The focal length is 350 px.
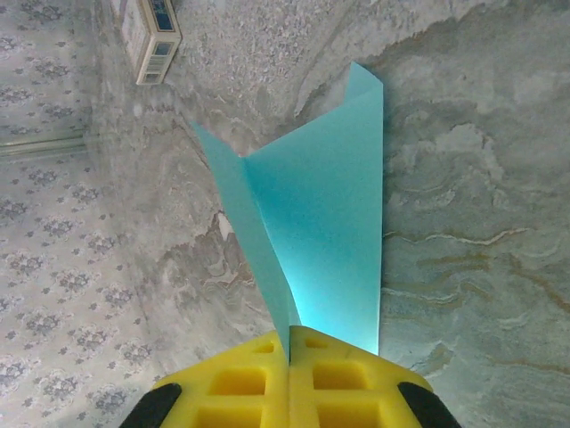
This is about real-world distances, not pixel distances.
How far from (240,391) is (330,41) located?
0.350ft

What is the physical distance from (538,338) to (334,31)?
10.5 centimetres

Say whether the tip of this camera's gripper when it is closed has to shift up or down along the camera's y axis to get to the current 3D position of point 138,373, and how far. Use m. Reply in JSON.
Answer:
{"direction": "down", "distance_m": 0.264}

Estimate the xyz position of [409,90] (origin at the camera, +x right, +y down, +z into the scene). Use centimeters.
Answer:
(3.4, -3.5, 9.7)

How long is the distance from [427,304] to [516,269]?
32 mm

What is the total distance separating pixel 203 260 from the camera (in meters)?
0.28

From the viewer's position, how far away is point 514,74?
2.96 inches

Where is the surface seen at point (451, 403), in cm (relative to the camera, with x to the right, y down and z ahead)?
(5.4, 6.2, 11.3)

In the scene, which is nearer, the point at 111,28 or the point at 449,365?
the point at 449,365

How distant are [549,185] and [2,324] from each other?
30.51 inches

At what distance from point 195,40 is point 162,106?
0.09 meters

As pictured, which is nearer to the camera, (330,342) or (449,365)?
(330,342)

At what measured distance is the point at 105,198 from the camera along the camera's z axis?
2.293 ft

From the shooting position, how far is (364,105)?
0.358 ft

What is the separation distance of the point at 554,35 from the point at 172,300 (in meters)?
0.42

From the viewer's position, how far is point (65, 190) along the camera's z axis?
28.15 inches

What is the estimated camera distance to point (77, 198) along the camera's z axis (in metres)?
0.72

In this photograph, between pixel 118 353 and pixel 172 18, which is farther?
pixel 118 353

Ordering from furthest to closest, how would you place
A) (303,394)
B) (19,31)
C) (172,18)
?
(19,31) → (172,18) → (303,394)

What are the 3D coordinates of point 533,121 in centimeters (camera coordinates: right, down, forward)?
(5.4, -2.0, 7.5)

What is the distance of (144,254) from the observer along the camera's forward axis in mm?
494

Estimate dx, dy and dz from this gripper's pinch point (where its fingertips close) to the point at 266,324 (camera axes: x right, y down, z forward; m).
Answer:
(-0.013, 0.032, 0.121)

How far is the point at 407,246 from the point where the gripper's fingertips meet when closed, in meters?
0.05

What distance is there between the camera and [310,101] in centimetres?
13.1

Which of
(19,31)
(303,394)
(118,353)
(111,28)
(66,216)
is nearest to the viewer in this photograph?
(303,394)

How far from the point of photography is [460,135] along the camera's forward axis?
88mm

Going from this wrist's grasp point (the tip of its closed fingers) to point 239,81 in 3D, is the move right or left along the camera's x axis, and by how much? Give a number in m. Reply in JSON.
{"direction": "left", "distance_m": 0.024}
